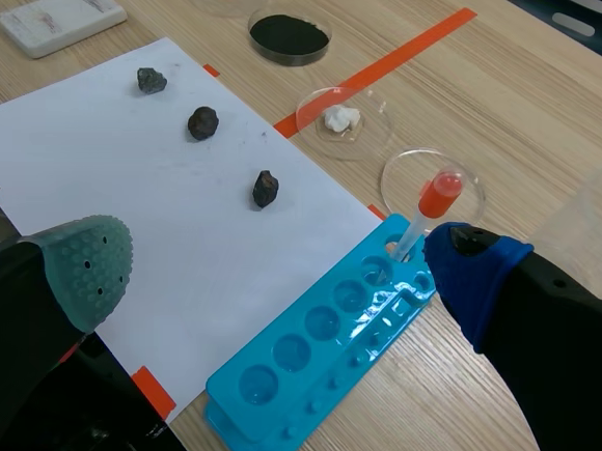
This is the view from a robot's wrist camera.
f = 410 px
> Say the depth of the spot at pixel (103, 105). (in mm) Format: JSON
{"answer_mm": 366}
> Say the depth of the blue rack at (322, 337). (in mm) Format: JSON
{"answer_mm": 248}
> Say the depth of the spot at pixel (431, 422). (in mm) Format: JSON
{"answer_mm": 258}
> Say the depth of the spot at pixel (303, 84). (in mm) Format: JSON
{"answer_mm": 404}
